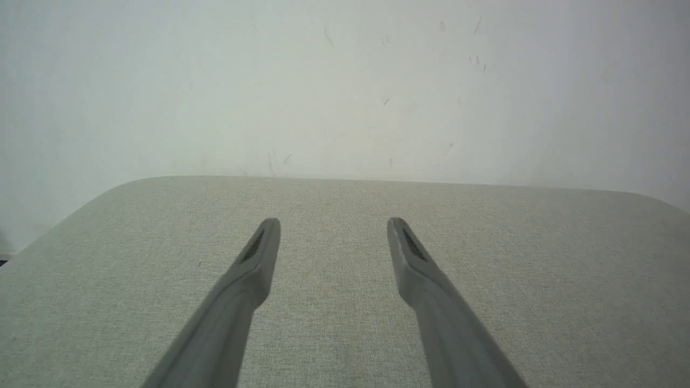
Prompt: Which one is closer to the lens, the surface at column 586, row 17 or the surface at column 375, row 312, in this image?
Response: the surface at column 375, row 312

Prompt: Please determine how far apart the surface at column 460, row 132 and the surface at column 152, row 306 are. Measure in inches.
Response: about 22.9 inches

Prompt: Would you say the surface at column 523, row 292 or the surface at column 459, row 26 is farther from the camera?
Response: the surface at column 459, row 26

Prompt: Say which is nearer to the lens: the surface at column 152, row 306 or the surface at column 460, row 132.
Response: the surface at column 152, row 306

